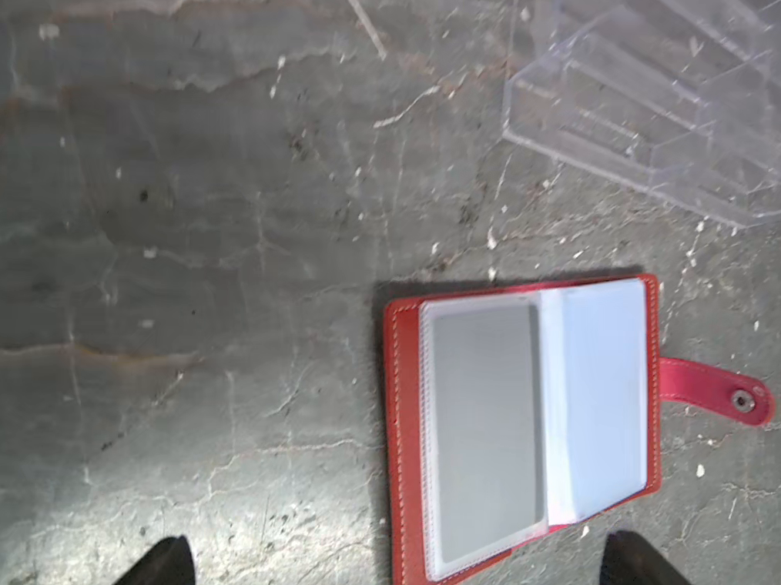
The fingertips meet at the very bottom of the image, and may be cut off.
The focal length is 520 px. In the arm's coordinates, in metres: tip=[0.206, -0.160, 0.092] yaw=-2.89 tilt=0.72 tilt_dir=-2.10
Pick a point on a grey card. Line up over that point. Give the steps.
Grey card: at (486, 436)
Where the gripper would land: (257, 452)
Error right in the image ≈ 0.086 m
Error up in the image ≈ -0.004 m
Image right, in the arm's axes = (cos(yaw), sin(yaw)) = (cos(-2.89), sin(-2.89)) = (-0.969, -0.249)
Image up, in the arm's axes = (-sin(yaw), cos(yaw)) = (0.249, -0.969)
Move = error right × image right + error up × image up = 0.086 × (-0.969, -0.249) + (-0.004) × (0.249, -0.969) = (-0.084, -0.018) m
Target = tip + move = (0.206, -0.160) + (-0.084, -0.018) = (0.122, -0.178) m
Length of the move = √((-0.084)² + (-0.018)²) = 0.086 m
Lined up before the move (within 0.02 m)? 0.086 ≥ 0.02, so no
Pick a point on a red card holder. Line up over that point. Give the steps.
Red card holder: at (732, 394)
Where the gripper would land: (257, 452)
Error right in the image ≈ 0.214 m
Error up in the image ≈ 0.002 m
Image right, in the arm's axes = (cos(yaw), sin(yaw)) = (cos(-2.89), sin(-2.89)) = (-0.969, -0.249)
Image up, in the arm's axes = (-sin(yaw), cos(yaw)) = (0.249, -0.969)
Move = error right × image right + error up × image up = 0.214 × (-0.969, -0.249) + 0.002 × (0.249, -0.969) = (-0.207, -0.055) m
Target = tip + move = (0.206, -0.160) + (-0.207, -0.055) = (-0.001, -0.215) m
Length of the move = √((-0.207)² + (-0.055)²) = 0.214 m
Lined up before the move (within 0.02 m)? 0.214 ≥ 0.02, so no
